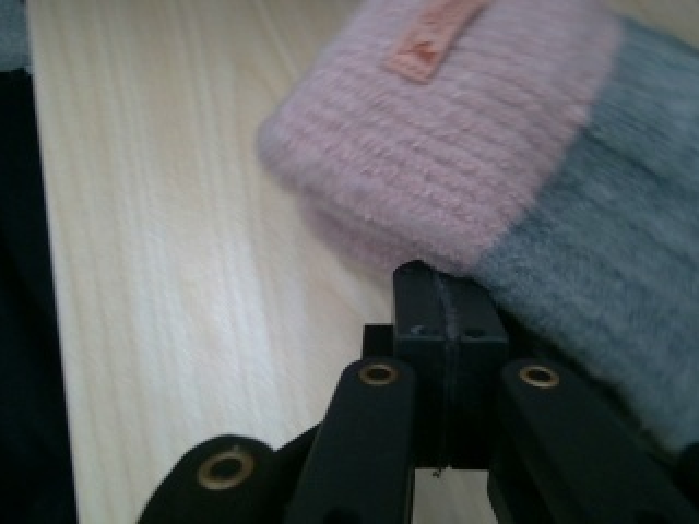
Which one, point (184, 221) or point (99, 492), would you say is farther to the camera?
point (184, 221)

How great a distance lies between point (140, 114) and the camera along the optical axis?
0.514 feet

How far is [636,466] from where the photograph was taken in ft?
0.163

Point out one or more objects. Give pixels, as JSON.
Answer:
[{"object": "pink cuff", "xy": [446, 140]}]

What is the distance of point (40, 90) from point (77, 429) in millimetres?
117

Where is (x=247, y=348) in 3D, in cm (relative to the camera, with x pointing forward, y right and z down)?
(12.1, -2.5, 2.2)

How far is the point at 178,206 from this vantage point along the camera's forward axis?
14.1cm

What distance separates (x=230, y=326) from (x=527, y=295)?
0.075 m

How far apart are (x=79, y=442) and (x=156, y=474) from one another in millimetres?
22

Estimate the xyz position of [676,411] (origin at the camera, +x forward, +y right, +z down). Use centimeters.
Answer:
(7.9, 5.7, 2.6)

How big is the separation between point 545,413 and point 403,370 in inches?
0.82

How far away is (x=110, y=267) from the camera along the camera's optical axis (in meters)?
0.137

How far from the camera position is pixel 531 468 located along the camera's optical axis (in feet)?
0.184

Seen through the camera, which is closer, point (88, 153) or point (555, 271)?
point (555, 271)

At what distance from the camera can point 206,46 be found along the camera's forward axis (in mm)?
164

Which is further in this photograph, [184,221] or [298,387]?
[184,221]

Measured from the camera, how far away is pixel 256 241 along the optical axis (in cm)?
13.2

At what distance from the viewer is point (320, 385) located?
4.50 inches
